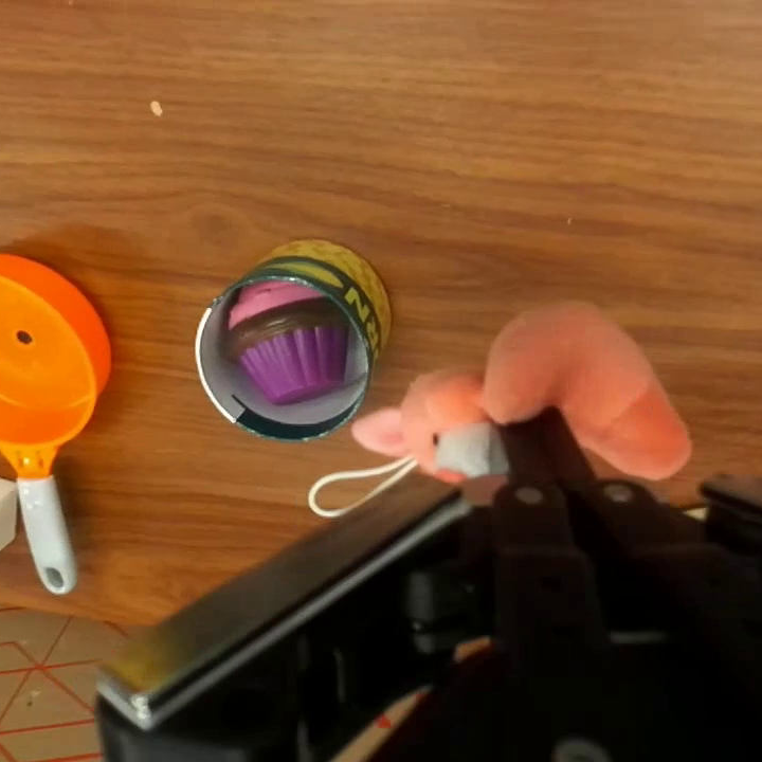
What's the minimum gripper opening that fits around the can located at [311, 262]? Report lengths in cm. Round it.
about 6 centimeters
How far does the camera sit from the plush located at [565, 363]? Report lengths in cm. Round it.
about 17 centimeters
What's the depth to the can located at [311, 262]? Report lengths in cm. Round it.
about 28 centimeters
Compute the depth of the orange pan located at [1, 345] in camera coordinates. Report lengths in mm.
about 351 millimeters
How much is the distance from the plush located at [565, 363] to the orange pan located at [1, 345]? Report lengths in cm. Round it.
about 28 centimeters
